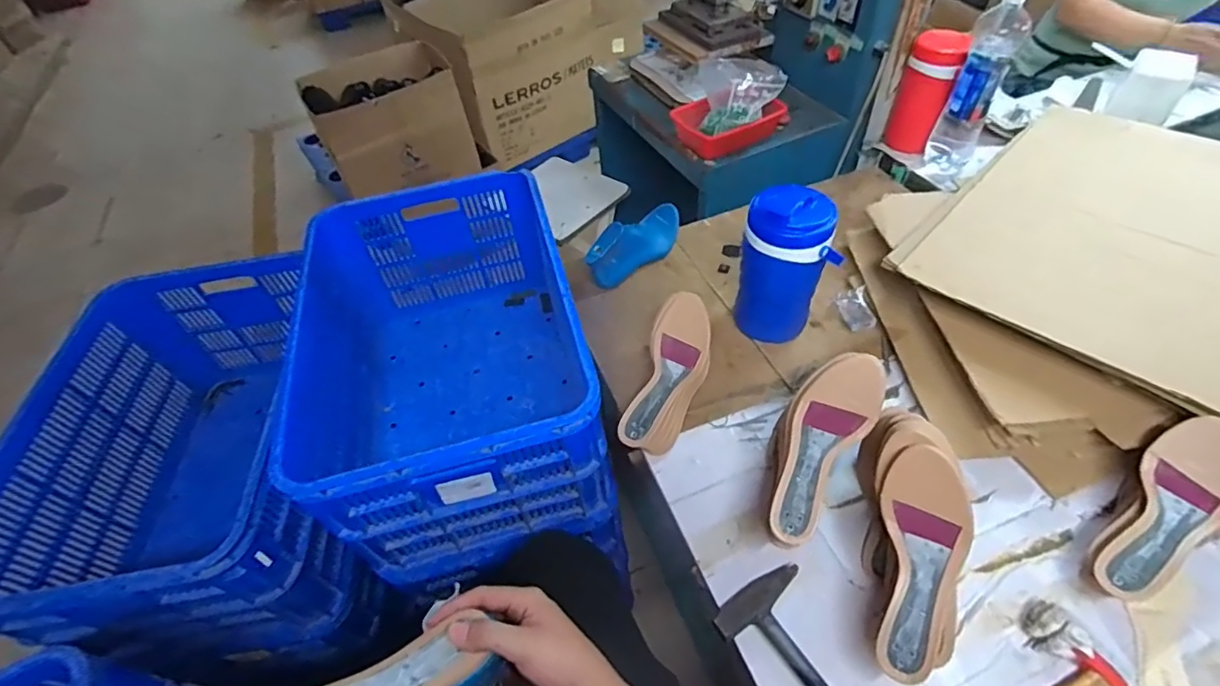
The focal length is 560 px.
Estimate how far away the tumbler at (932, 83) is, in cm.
112.8
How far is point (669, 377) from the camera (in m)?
0.805
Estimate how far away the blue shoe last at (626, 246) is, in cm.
104.4
